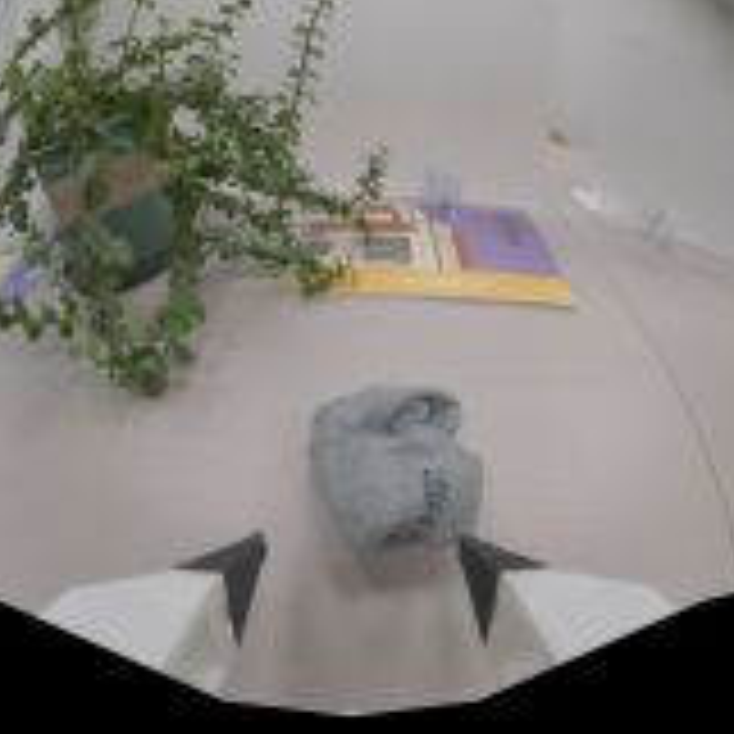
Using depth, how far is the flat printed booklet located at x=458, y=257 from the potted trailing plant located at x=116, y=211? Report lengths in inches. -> 12.9 inches
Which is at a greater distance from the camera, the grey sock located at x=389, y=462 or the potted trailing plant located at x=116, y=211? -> the potted trailing plant
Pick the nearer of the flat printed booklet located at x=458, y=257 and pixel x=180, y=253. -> pixel x=180, y=253
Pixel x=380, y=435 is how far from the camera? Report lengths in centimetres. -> 18.4 centimetres
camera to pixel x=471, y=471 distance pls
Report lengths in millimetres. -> 166 millimetres
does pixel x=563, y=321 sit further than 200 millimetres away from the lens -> yes
